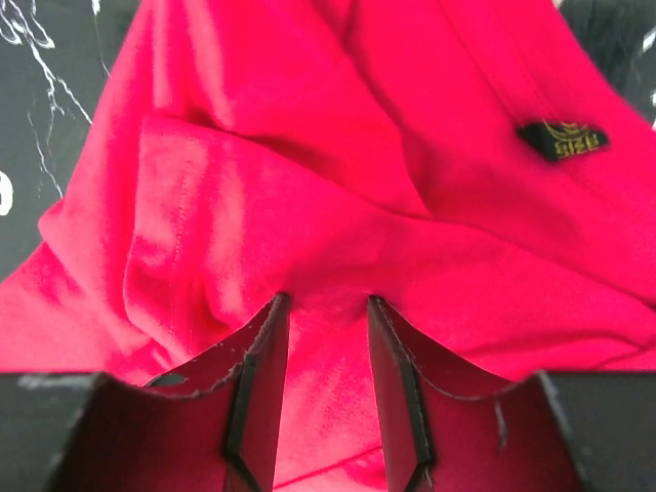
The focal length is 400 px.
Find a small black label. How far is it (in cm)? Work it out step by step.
Position in the image: (557, 140)
Opposite edges: (524, 139), (608, 145)
Span in the image = √((608 - 524)² + (145 - 139)²) = 84 px
Real span ≈ 2.3 cm
Distance from the camera = focal length × real span / span in the image = 400 × 2.3 / 84 = 11.0 cm
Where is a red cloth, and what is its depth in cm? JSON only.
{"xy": [322, 151], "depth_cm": 12.8}
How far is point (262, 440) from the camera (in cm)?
9.4
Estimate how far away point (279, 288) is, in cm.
14.1
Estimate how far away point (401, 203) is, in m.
0.128
